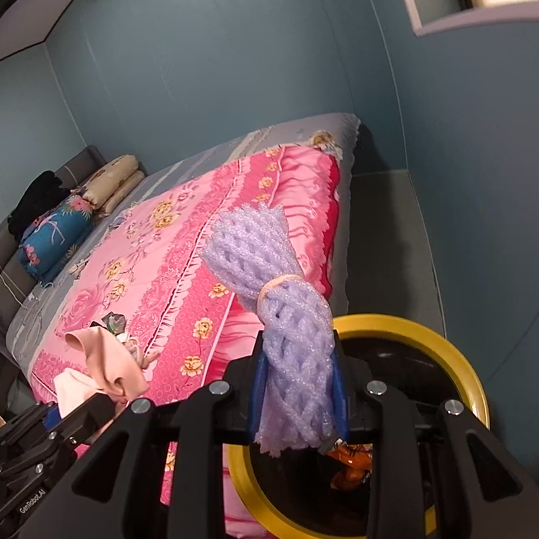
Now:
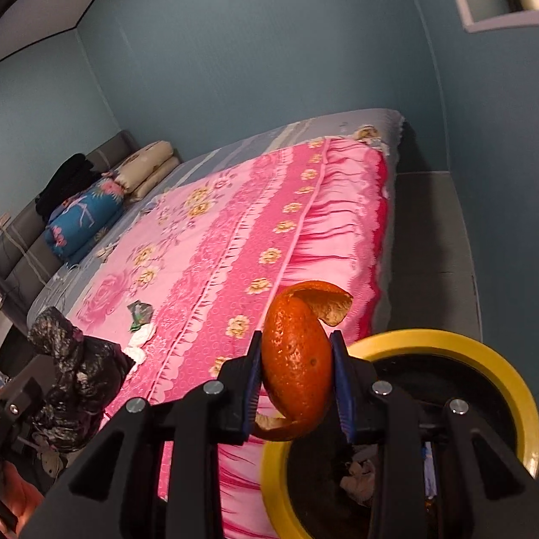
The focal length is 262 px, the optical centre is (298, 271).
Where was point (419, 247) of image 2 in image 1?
[378, 245]
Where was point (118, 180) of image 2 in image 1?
[86, 196]
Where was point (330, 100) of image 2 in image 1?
[288, 108]
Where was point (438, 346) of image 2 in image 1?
[377, 329]
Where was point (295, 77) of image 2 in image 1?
[254, 86]
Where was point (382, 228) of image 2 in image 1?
[332, 228]
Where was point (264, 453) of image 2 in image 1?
hidden
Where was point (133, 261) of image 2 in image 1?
[104, 276]
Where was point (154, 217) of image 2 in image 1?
[122, 231]
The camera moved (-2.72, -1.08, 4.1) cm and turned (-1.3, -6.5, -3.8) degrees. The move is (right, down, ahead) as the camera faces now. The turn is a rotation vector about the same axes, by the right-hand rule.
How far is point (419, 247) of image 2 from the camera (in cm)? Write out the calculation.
Same point in image 1: (378, 245)
Lens distortion: too large to triangulate
Estimated depth ≈ 106.1 cm
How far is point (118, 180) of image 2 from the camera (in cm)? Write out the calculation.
Same point in image 1: (86, 196)
Lens distortion: too large to triangulate
Estimated depth ≈ 146.2 cm
